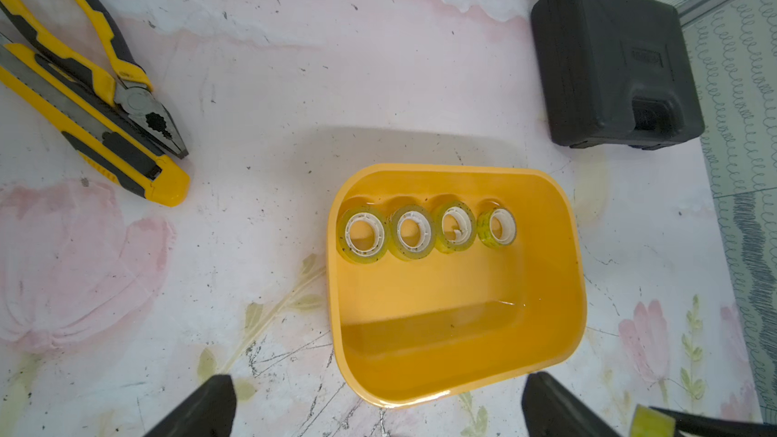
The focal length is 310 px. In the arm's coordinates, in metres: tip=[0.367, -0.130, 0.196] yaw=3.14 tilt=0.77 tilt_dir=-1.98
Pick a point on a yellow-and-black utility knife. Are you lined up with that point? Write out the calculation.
Yellow-and-black utility knife: pixel (87, 124)
Where the gripper would land if lowered vertically: (304, 328)
Error right in the image: about -0.155 m
Error up in the image: about 0.133 m
Image right, in the arm's axes = (cos(yaw), sin(yaw)) = (cos(3.14), sin(3.14)) = (-1.000, 0.002)
Image up, in the arm's axes = (-sin(yaw), cos(yaw)) = (-0.002, -1.000)
Move = error right * image right + error up * image up = -0.155 * (-1.000, 0.002) + 0.133 * (-0.002, -1.000) = (0.155, -0.133) m
Goal = tip + move = (0.367, -0.130) + (0.155, -0.133) = (0.522, -0.263) m
Distance to move = sqrt(0.155^2 + (-0.133)^2) = 0.204 m
Lined up (within 0.02 m)? 0.204 >= 0.02, so no
